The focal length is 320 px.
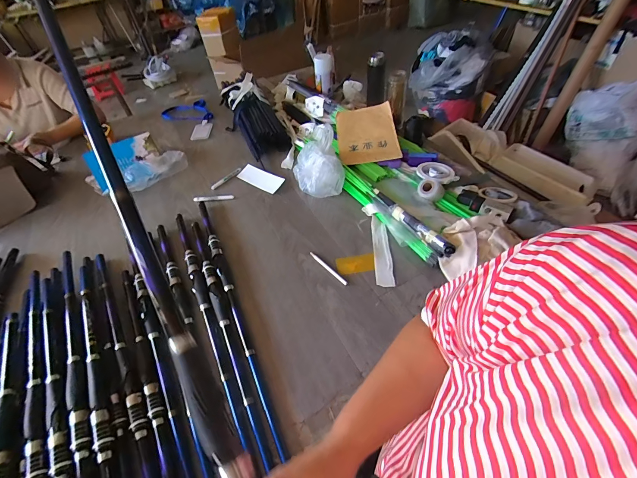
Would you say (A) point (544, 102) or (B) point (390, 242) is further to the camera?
(A) point (544, 102)

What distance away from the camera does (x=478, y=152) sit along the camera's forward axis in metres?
1.374

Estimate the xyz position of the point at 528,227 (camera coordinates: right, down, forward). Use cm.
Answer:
(48.9, -2.7, 74.2)

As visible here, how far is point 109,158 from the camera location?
0.356 m

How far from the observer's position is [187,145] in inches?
46.77

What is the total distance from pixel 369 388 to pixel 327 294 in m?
0.357

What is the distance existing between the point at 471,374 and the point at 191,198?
90.7 cm

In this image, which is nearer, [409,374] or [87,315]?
[409,374]

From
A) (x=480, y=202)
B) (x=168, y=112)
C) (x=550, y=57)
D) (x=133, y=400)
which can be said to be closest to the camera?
(x=133, y=400)

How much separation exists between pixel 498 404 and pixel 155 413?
548 millimetres

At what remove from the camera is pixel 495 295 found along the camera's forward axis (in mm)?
265

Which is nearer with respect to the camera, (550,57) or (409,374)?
(409,374)

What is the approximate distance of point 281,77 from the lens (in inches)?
62.36

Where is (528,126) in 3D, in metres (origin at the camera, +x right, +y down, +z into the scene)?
(1.489, -0.795, 2.258)

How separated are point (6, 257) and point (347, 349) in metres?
0.918

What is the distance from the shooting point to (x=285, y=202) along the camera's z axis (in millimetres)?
936

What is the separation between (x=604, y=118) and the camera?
184.9 centimetres

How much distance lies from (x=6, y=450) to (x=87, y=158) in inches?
32.48

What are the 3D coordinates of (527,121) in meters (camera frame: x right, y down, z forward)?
(1.485, -0.836, 2.271)

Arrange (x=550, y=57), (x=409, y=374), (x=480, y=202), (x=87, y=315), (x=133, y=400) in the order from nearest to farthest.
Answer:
(x=409, y=374)
(x=133, y=400)
(x=87, y=315)
(x=480, y=202)
(x=550, y=57)

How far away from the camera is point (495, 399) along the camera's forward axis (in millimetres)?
218

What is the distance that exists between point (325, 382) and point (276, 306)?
0.637 feet

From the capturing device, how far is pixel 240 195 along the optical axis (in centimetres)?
97.2
